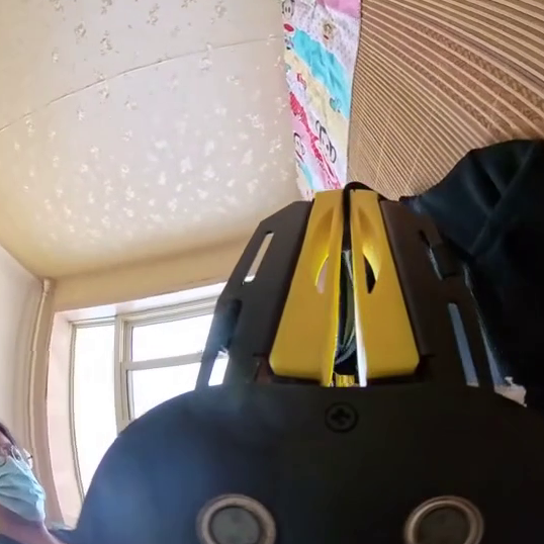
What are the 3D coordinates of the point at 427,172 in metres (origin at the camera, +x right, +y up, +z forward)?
(0.236, 0.146, 0.364)

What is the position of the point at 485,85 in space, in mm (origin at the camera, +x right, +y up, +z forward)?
(214, 182, 183)

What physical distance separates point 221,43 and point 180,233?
4.984 feet

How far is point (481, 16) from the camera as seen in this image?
139 millimetres

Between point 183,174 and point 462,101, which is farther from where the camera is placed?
point 183,174

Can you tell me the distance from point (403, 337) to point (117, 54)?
1.712 metres

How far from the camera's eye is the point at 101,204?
193.9 centimetres

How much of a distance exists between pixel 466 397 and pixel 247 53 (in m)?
1.591

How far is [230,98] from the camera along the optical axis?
1388 mm

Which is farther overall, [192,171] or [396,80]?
[192,171]

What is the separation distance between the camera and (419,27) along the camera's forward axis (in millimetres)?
238

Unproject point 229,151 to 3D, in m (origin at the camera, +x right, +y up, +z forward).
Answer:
(-0.302, 0.756, 1.708)

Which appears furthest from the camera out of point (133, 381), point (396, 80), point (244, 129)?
point (133, 381)

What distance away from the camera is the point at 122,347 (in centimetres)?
260.0

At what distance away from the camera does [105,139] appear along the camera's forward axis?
1494 millimetres

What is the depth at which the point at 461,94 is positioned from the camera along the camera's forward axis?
0.226 meters

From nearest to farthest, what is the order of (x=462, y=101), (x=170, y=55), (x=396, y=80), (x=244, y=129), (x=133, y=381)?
(x=462, y=101) < (x=396, y=80) < (x=170, y=55) < (x=244, y=129) < (x=133, y=381)

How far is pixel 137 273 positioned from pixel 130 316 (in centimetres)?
47.3

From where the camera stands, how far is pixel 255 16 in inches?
38.89

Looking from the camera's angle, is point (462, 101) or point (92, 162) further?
point (92, 162)

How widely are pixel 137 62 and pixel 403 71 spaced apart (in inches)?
56.96

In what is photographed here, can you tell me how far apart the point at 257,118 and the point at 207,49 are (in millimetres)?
511

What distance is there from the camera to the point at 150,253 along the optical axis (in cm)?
248.8
